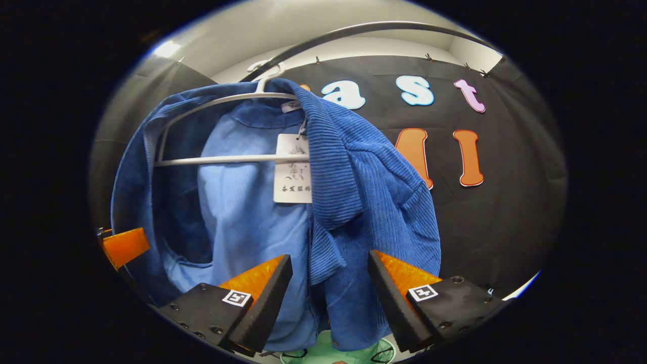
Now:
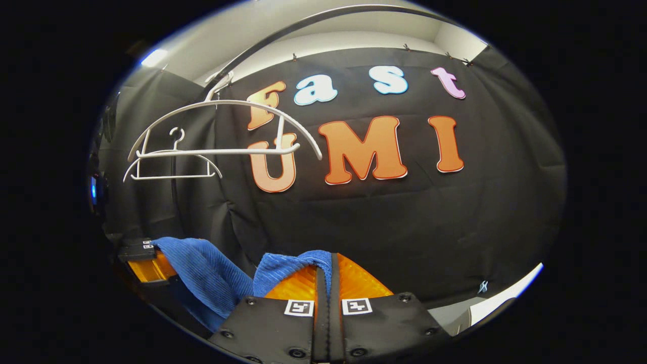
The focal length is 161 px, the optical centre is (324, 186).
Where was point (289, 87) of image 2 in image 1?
[314, 91]
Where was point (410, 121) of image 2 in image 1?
[436, 134]
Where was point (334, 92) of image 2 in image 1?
[362, 100]
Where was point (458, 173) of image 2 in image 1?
[478, 187]
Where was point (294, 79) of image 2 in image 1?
[319, 83]
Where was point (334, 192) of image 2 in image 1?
hidden
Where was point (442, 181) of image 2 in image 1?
[464, 195]
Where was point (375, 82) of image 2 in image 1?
[402, 92]
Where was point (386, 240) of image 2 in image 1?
hidden
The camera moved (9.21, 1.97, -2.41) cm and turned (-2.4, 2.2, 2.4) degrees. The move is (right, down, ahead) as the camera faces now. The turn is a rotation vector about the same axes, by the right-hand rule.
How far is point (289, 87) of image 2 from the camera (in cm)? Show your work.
Match in image 1: (314, 91)
Lens distortion: too large to triangulate
Estimated depth ≈ 77.9 cm
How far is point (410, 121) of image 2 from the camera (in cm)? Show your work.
Match in image 1: (436, 134)
Lens distortion: too large to triangulate
Estimated depth ≈ 61.7 cm
